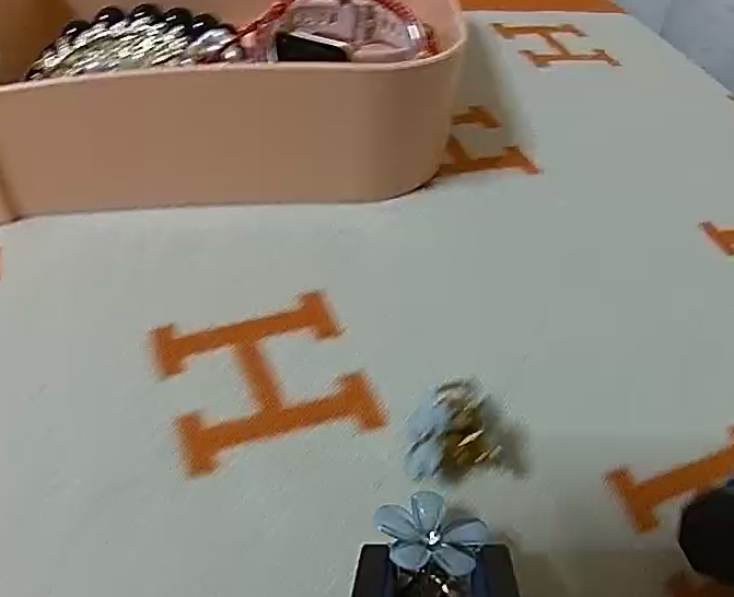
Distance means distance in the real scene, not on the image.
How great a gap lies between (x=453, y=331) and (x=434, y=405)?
0.024 meters

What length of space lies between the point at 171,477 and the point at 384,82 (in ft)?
0.363

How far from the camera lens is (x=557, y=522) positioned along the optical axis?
133 mm

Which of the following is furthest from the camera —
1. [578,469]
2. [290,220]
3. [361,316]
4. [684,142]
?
[684,142]

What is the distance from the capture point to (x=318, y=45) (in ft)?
0.723

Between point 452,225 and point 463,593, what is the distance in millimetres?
110

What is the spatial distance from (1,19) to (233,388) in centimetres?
19.1

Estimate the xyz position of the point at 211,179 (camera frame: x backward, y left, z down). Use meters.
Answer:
(-0.191, 0.045, -0.035)

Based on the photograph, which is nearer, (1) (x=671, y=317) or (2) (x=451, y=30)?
(1) (x=671, y=317)

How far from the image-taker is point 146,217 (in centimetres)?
19.5

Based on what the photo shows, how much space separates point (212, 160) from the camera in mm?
186

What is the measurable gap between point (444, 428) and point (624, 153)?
5.53 inches

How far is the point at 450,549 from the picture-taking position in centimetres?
12.0

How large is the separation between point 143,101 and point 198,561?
118mm

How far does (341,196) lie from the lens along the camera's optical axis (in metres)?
0.198

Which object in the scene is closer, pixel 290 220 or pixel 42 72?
pixel 290 220

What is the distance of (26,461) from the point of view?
138 millimetres

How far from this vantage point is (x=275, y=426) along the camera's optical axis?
14.7cm

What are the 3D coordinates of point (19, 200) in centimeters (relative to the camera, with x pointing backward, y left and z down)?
(-18.9, 10.9, -3.4)

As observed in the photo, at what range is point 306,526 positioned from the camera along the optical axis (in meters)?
0.131

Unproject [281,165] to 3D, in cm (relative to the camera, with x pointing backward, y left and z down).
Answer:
(-18.9, 2.4, -3.8)

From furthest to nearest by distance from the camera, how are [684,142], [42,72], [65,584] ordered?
[684,142] > [42,72] > [65,584]

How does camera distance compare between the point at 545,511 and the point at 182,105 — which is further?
the point at 182,105
